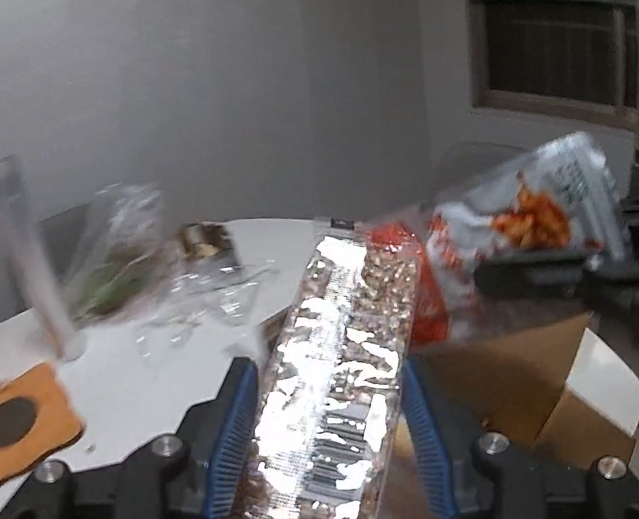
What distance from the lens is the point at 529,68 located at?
5.401 ft

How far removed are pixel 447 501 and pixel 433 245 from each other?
103mm

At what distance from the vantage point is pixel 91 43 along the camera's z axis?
91.6 cm

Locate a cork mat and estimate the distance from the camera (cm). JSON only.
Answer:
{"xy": [19, 424], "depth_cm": 38.5}

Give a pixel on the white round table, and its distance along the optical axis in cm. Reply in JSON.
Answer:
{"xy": [143, 370], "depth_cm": 48.9}

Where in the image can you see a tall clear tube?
(25,270)

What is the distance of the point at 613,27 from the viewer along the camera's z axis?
126.6cm

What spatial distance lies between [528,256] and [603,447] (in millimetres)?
187

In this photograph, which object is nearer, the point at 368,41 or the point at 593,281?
the point at 593,281

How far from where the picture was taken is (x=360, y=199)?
1.880m

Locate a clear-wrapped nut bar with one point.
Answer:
[338,397]

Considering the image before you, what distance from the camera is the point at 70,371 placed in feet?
1.615

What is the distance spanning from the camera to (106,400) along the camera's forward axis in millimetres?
439

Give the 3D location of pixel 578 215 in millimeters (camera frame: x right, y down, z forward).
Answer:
(89, -15, 121)

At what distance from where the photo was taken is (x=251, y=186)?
1.455 meters

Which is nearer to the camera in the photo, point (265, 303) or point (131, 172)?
point (265, 303)

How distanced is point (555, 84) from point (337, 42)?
3.442 ft

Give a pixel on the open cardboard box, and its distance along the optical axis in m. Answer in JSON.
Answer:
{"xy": [519, 384], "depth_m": 0.277}

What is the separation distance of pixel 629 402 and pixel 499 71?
1.868m

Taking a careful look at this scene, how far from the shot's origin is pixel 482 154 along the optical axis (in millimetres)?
1130

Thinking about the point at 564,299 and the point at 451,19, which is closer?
the point at 564,299

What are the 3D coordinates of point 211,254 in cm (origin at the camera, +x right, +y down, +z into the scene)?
(-17.3, -0.7, 64.2)
